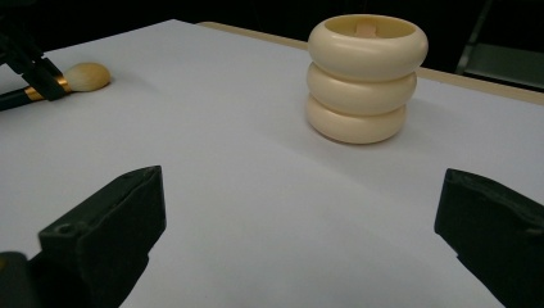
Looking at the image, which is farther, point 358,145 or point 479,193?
point 358,145

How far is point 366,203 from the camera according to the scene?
0.707 feet

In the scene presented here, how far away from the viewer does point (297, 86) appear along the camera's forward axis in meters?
0.372

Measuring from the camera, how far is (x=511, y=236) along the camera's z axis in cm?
6.3

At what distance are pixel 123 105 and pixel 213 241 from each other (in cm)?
24.3

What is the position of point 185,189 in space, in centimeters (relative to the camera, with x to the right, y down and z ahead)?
(-7.2, 3.0, 23.3)

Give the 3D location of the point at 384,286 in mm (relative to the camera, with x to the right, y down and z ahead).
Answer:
(67, 79, 166)

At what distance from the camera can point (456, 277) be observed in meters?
0.168

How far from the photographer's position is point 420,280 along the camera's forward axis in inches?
6.61

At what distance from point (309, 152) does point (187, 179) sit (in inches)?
4.48

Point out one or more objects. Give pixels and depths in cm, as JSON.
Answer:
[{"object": "holder", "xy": [365, 77], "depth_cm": 22.6}]

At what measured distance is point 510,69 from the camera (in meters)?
1.348

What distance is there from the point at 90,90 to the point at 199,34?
268mm

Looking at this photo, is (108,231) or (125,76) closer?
(108,231)

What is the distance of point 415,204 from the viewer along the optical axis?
212 millimetres

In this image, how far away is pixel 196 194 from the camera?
0.229 m

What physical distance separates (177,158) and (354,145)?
0.560 feet

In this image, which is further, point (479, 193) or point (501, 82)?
point (501, 82)
